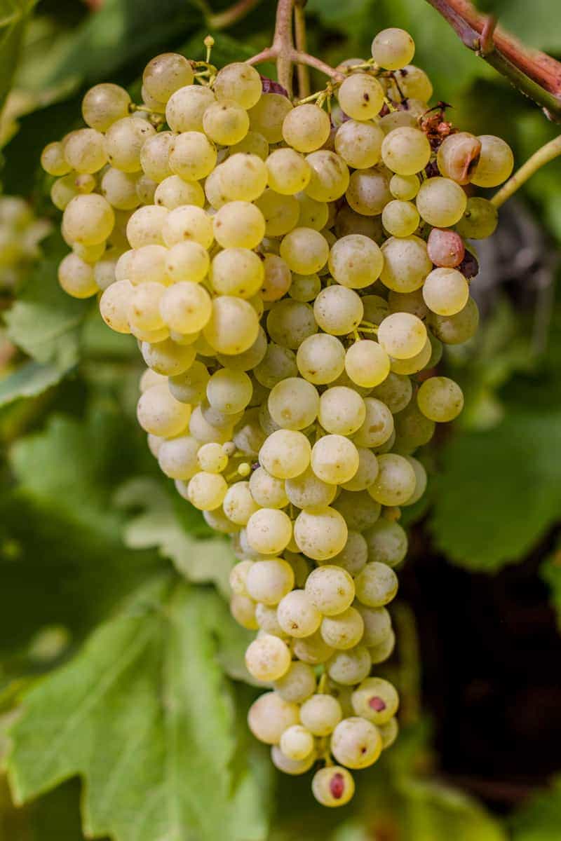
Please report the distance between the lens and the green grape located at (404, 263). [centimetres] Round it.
I'd say 33 cm.
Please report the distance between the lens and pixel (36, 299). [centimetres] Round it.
I'd say 44 cm.
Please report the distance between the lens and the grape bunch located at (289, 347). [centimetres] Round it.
I'd say 33 cm.
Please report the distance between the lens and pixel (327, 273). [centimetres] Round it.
I'd say 34 cm.
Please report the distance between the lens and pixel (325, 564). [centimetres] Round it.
I'd say 34 cm.
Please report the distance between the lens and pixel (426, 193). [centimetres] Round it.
I'd say 32 cm.
